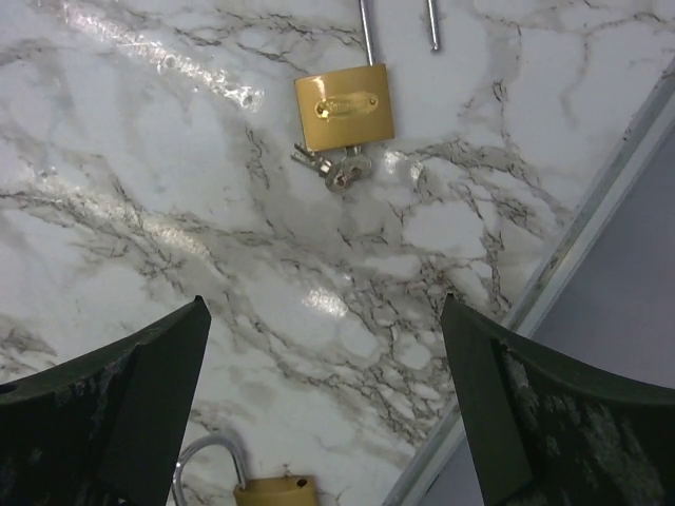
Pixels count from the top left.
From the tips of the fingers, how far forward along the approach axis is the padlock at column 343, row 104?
Close to 15.3 cm.
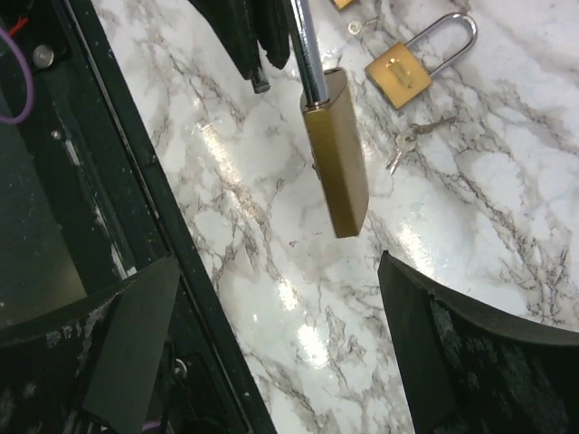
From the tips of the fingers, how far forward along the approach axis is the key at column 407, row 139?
Close to 22.8 cm.
